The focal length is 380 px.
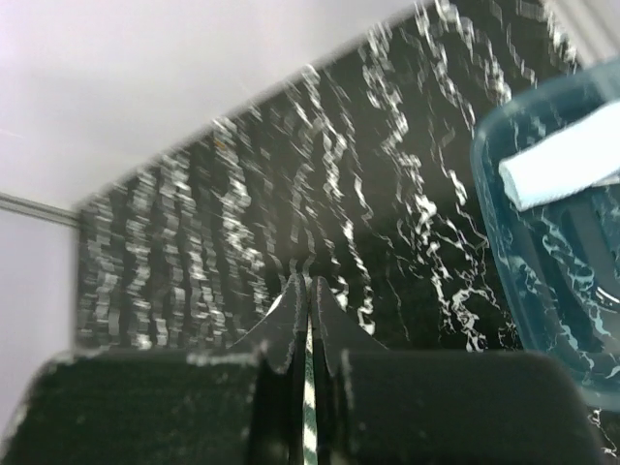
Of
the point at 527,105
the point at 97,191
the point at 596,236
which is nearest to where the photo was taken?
the point at 596,236

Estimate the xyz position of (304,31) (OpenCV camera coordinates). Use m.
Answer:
(-0.016, -0.357, 0.655)

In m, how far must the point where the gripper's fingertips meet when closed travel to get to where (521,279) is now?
0.43

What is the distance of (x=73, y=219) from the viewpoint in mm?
1000

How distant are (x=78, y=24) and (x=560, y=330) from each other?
781 millimetres

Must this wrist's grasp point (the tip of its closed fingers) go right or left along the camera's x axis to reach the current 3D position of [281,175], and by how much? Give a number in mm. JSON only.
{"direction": "left", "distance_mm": 59}

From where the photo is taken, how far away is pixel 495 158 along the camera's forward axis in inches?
20.64

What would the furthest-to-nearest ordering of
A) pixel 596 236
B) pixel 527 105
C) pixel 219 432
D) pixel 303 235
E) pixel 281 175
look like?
pixel 281 175
pixel 303 235
pixel 527 105
pixel 596 236
pixel 219 432

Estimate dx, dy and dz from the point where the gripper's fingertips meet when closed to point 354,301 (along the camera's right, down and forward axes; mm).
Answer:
(63, 80, 432)

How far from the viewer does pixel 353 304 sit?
58.1cm

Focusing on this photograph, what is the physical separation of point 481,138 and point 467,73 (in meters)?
0.12

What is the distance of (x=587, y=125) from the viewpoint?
1.435 ft

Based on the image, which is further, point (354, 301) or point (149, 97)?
point (149, 97)

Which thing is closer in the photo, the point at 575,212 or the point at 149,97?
the point at 575,212

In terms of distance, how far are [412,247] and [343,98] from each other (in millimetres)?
308

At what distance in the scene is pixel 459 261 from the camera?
0.53m

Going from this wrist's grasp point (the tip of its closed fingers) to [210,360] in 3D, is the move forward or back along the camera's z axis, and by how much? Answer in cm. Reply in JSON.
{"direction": "back", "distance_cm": 11.2}

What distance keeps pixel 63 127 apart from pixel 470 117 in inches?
29.37

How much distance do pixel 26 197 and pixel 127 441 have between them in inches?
44.22

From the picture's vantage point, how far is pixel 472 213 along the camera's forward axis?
1.746ft

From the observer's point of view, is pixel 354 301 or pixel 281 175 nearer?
pixel 354 301

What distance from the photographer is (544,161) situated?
0.45m

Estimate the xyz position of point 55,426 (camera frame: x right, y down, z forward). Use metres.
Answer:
(-0.021, 0.015, 0.031)

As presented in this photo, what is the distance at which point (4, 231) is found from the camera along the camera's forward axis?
86.6cm

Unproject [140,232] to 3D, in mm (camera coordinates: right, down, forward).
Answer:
(-392, -8, 855)

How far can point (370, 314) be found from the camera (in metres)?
0.56

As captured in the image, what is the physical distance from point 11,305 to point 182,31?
702mm
